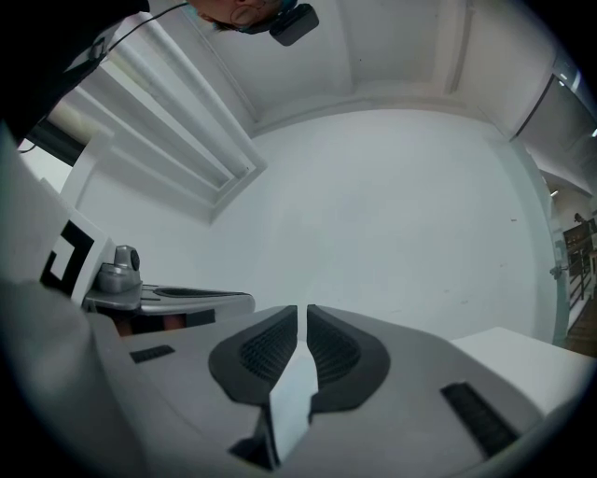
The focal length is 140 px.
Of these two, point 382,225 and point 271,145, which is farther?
point 271,145

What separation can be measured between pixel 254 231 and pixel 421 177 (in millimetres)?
1072

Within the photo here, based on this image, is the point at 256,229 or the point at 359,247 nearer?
the point at 359,247

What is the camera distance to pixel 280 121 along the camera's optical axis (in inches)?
50.76

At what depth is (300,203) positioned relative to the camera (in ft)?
2.714

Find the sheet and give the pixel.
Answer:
(291,397)

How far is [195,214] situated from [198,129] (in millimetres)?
589

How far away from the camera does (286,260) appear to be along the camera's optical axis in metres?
0.774

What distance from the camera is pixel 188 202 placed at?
85.5 cm

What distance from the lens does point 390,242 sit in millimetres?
628

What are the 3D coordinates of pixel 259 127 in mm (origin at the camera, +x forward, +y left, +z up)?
(1366, 467, 1274)

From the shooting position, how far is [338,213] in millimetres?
744

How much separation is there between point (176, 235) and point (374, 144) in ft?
4.769

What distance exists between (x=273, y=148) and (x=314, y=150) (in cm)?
35.9

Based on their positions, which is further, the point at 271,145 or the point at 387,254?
the point at 271,145

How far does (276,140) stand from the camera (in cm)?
104.3

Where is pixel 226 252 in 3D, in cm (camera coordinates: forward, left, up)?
(91.9, 51.6, -10.8)

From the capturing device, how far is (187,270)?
2.755ft
